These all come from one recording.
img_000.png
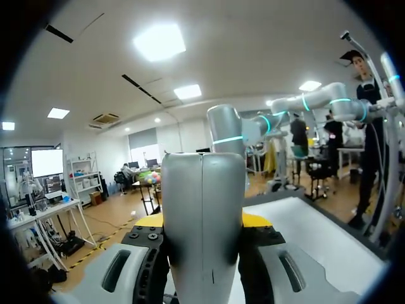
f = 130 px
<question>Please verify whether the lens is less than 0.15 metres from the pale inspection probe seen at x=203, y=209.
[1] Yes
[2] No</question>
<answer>1</answer>
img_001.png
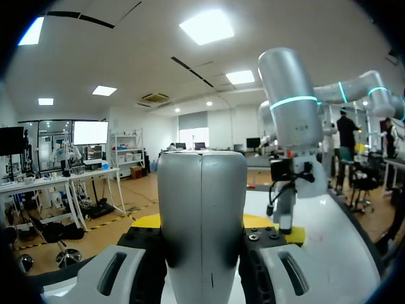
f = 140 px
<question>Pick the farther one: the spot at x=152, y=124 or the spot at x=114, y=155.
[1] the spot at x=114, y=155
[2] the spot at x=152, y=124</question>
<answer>2</answer>
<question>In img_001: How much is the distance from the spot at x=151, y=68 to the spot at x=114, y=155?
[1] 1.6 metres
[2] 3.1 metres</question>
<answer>2</answer>
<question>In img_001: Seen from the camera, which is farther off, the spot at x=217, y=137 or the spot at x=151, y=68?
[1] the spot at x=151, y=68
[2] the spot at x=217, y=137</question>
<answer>2</answer>
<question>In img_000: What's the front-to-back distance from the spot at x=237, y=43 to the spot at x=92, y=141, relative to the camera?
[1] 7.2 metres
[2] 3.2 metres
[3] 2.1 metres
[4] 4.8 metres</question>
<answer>3</answer>
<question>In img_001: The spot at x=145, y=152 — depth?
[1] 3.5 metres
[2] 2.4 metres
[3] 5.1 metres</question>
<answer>3</answer>
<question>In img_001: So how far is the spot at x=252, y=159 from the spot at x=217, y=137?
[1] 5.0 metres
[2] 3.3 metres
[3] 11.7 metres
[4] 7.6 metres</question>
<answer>2</answer>
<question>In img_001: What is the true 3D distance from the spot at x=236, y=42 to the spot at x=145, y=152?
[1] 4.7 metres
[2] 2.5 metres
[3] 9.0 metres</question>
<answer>1</answer>
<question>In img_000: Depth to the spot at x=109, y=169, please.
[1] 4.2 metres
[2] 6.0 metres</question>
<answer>1</answer>
